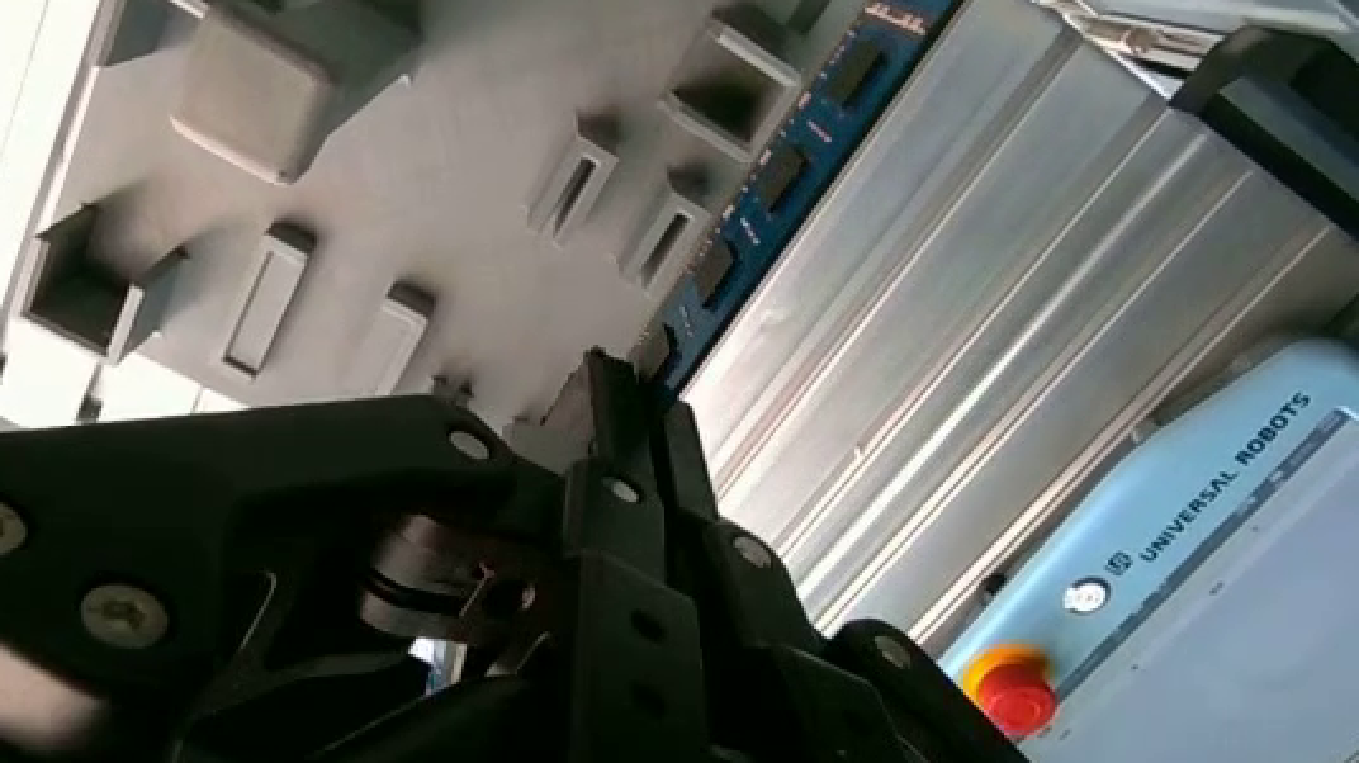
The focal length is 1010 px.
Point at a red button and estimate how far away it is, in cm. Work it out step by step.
Pixel: (1017, 698)
Opposite edges: (1001, 667), (1033, 731)
Span in pixels = sqrt((1033 - 1001)**2 + (731 - 667)**2) = 72 px
Actual span ~ 2.9 cm
Depth = focal length * actual span / span in pixels = 1010 * 2.9 / 72 = 40.7 cm
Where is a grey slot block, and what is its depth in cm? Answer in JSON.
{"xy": [285, 252], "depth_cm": 35.1}
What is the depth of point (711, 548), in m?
0.129
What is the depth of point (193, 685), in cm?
7.3
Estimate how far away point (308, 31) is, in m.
0.222
